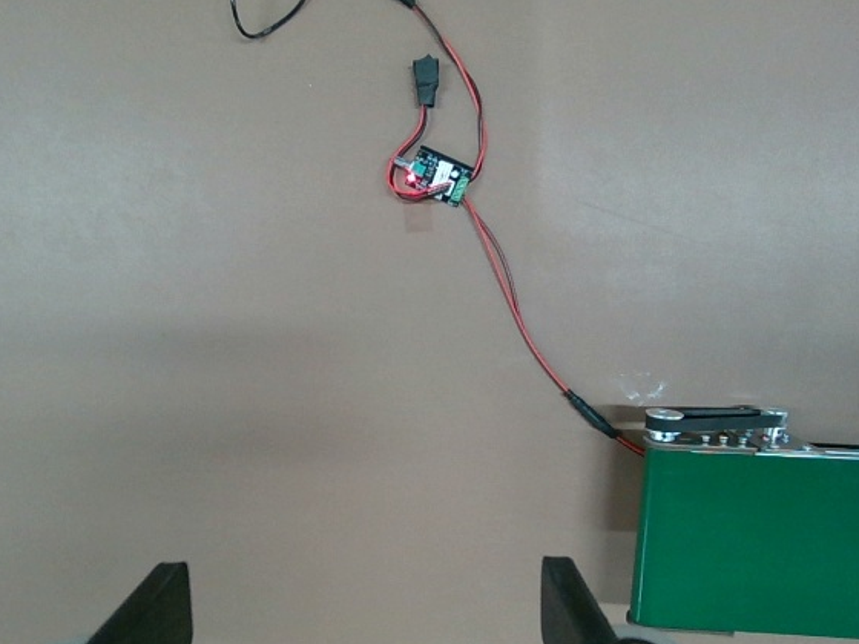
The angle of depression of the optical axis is 84 deg.
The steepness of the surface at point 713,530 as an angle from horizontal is 3 deg.
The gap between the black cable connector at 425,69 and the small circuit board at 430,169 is 0.031 m.
